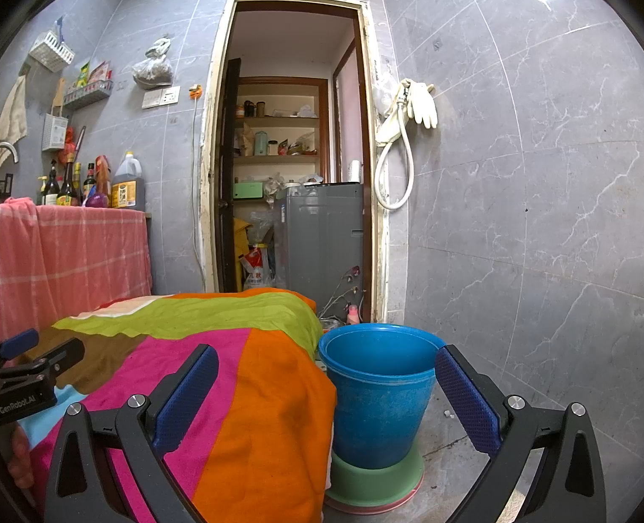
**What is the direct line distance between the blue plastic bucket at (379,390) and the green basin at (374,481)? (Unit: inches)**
11

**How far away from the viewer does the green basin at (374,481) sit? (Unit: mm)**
407

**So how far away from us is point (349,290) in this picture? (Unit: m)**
1.42

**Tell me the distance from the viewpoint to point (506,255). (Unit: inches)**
22

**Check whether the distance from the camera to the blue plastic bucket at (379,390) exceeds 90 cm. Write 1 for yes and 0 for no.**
0

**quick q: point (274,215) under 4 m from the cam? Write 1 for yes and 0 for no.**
1

